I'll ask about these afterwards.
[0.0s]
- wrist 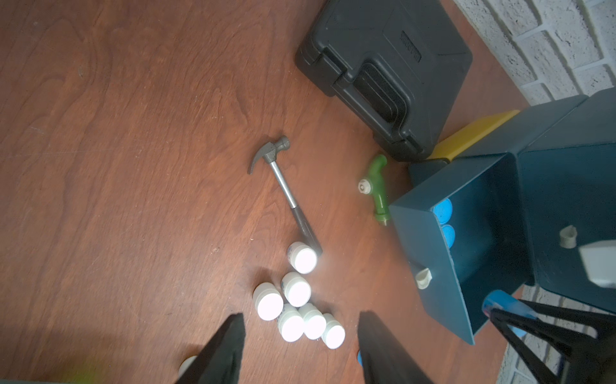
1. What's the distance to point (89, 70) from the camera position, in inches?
~8.6 inches
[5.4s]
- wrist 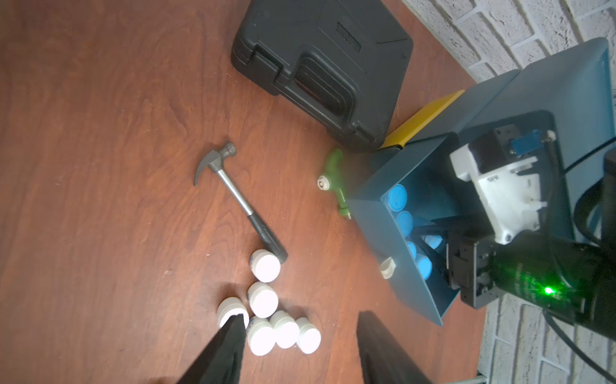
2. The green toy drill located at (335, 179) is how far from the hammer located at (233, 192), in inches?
~6.0 inches
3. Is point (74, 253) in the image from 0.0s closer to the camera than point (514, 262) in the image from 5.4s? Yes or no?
no
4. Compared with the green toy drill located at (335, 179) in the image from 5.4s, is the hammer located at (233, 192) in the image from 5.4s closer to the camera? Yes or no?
yes
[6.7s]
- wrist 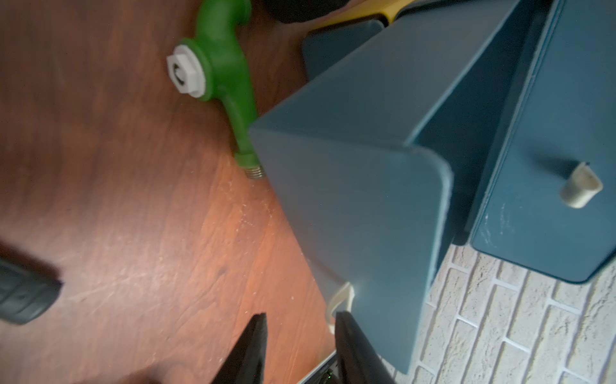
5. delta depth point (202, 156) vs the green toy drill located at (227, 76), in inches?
~0.8 inches
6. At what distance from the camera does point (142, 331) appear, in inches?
~5.6 inches
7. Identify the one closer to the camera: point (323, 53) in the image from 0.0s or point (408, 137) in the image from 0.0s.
point (323, 53) in the image from 0.0s
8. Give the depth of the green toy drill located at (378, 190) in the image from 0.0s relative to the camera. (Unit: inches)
~13.4 inches
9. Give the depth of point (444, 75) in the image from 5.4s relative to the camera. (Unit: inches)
~19.4 inches
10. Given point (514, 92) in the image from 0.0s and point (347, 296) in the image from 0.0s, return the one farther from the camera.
point (514, 92) in the image from 0.0s
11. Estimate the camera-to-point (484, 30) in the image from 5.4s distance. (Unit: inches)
~18.2 inches
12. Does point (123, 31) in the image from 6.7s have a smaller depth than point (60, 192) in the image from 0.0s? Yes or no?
yes
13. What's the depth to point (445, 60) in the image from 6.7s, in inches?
~2.9 inches
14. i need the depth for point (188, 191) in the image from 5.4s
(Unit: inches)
~10.4 inches
